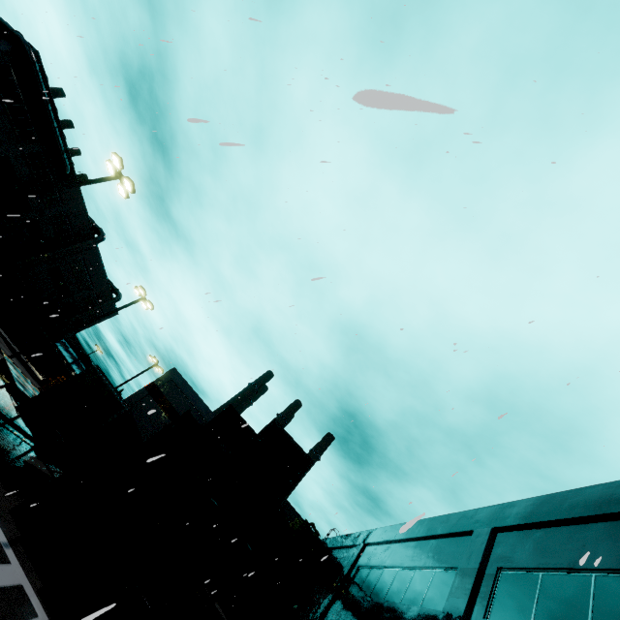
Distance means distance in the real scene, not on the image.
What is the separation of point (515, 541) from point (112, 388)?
51.2 feet

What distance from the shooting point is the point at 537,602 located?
7961mm

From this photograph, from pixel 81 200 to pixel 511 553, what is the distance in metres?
52.6

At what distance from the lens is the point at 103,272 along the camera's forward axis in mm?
50781

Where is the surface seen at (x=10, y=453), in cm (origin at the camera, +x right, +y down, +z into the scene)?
(-1256, 603, 1298)

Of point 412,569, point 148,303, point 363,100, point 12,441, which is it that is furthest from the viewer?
point 148,303

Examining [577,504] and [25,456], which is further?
[25,456]

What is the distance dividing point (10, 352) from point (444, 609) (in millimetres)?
50744

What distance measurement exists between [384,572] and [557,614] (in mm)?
10029

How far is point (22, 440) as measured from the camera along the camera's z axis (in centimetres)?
1620

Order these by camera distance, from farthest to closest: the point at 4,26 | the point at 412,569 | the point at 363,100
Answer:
the point at 4,26
the point at 412,569
the point at 363,100

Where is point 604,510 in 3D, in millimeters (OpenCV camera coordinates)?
(7536, 5127, 7945)

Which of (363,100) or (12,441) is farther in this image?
(12,441)

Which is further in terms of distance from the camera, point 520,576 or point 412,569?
point 412,569

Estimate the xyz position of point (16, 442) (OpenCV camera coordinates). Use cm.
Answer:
(-1426, 644, 1509)

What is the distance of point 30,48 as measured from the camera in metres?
27.9

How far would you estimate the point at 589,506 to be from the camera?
8367 millimetres

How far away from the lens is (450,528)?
12.8 meters

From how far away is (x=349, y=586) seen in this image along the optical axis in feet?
56.1

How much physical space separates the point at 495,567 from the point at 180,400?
2937cm

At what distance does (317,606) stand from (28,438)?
62.5 ft

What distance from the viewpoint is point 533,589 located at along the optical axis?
8312 mm

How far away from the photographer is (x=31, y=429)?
1127 cm
